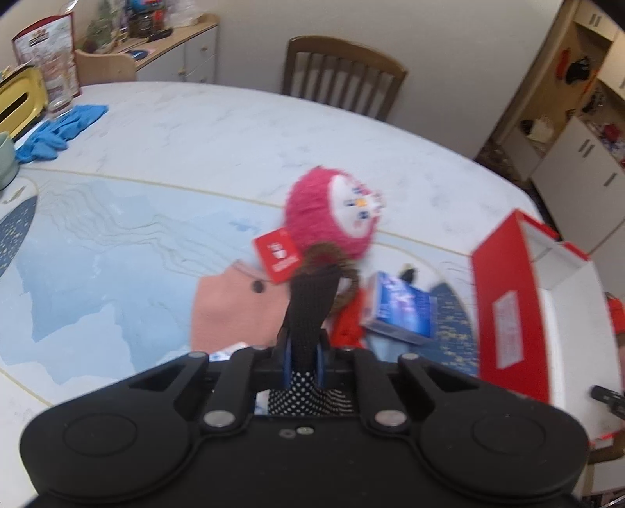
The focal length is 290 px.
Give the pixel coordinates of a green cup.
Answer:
(6, 160)

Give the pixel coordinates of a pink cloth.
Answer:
[230, 312]

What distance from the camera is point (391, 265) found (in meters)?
0.334

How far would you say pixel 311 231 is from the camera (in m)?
0.262

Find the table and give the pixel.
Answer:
(215, 136)

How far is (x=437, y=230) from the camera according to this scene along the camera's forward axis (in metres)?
0.387

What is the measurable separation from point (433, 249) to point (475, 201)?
194mm

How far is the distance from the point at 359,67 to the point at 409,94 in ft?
0.847

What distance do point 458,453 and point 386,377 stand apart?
0.037m

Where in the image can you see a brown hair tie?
(351, 291)

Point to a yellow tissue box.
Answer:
(17,101)

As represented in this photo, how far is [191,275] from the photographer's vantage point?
27.6 cm

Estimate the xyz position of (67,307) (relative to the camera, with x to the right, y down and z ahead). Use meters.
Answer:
(-0.248, 0.045, 0.222)

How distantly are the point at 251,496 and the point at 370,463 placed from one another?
0.023 m

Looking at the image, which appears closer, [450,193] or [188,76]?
[450,193]

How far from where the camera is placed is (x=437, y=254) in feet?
1.185

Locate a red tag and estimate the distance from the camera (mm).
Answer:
(277, 256), 266 mm

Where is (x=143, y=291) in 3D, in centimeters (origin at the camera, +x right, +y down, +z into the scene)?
(-16.2, 2.7, 25.5)

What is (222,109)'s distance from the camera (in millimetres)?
451

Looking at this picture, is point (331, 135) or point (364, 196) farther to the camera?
point (331, 135)

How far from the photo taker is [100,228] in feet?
0.919

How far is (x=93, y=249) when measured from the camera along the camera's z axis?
10.36 inches

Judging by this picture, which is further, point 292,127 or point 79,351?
point 292,127
